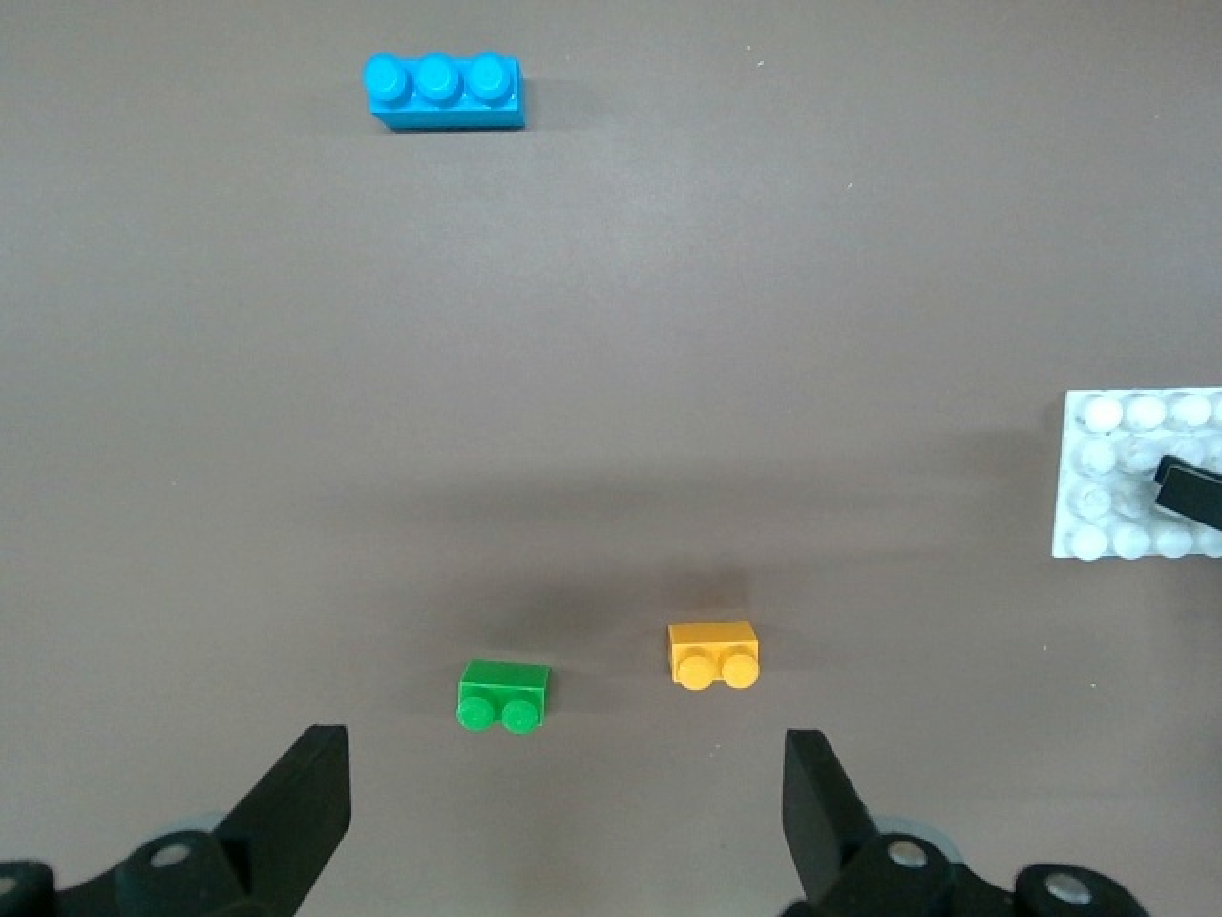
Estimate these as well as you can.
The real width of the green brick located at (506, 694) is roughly 6.3 cm.
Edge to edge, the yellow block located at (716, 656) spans 6.5 cm.
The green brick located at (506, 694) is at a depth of 53.3 cm.
